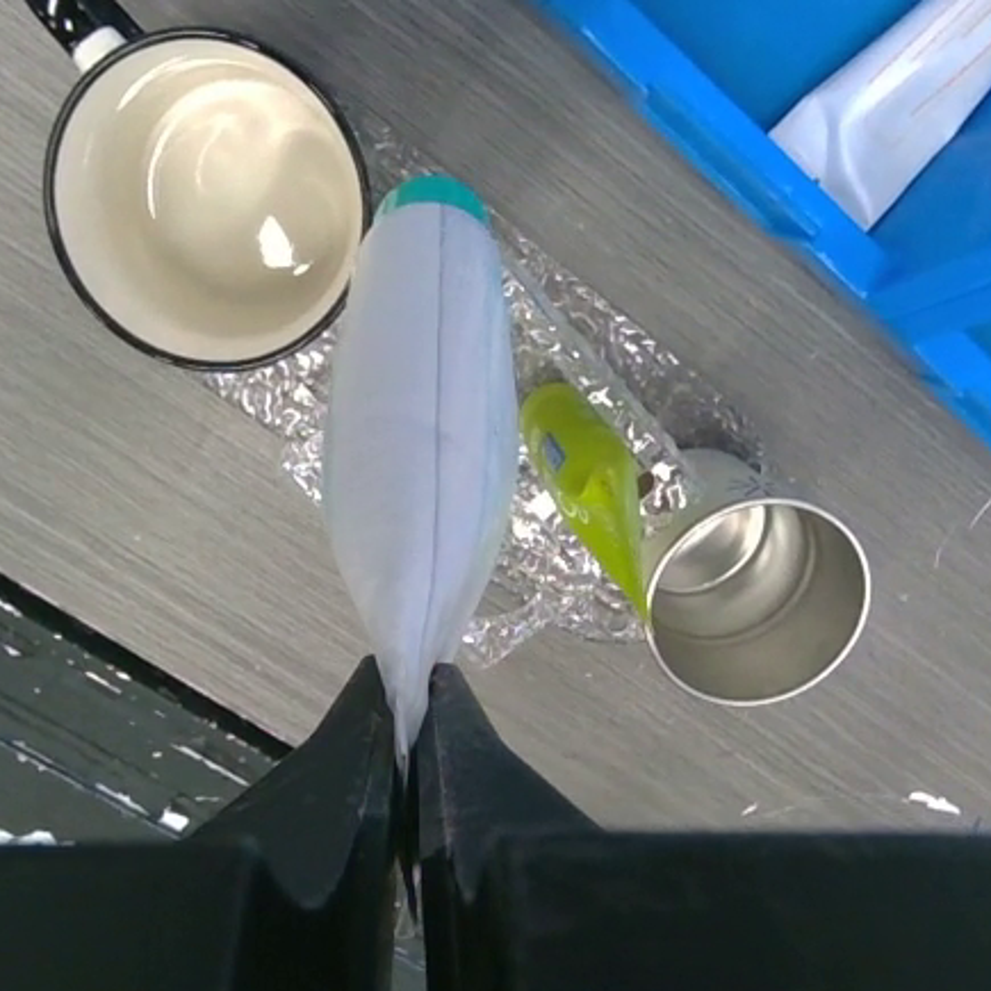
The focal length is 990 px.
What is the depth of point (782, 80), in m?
0.348
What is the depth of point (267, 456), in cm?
39.7
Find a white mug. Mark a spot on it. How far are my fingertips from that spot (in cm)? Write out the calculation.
Where the fingertips would meet: pixel (405, 679), depth ≈ 14.9 cm
White mug: pixel (206, 187), depth ≈ 27.3 cm
Ahead = object depth − fingertip depth = 27.3 − 14.9 = 12.4 cm
Right of the fingertips ≈ -5.8 cm
Down from the fingertips ≈ -12.1 cm
Straight-line distance = √(ahead² + right² + down²) = √(12.4² + (-5.8)² + (-12.1)²) = 18.3 cm
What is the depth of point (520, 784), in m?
0.093
